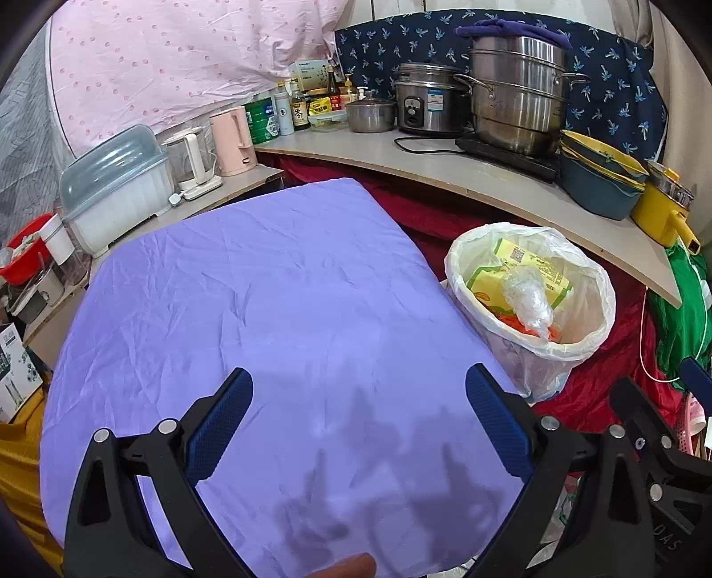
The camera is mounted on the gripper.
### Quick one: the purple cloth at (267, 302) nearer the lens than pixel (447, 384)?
no

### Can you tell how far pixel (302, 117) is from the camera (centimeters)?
98.9 cm

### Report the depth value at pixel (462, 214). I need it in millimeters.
584 mm

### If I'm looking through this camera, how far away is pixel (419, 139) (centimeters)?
74.7 cm

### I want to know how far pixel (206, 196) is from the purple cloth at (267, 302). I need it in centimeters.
61.3 cm

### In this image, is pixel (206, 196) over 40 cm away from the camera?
yes

